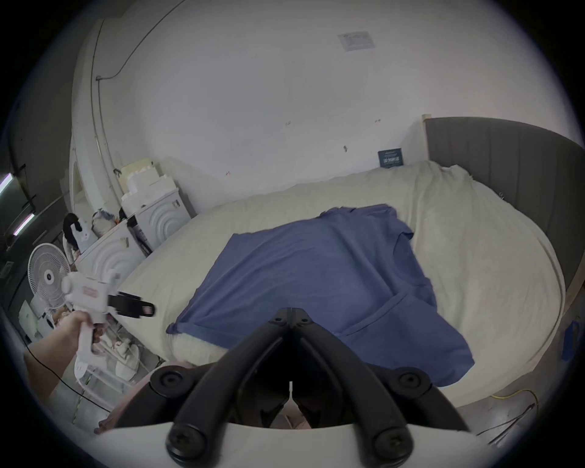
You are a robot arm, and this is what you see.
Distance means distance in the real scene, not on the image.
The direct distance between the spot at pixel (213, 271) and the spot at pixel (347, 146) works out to 110.8 cm.
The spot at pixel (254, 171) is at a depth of 131.7 cm.
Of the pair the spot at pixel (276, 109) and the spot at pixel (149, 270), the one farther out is the spot at pixel (276, 109).
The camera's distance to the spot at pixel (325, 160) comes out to 114.6 cm.
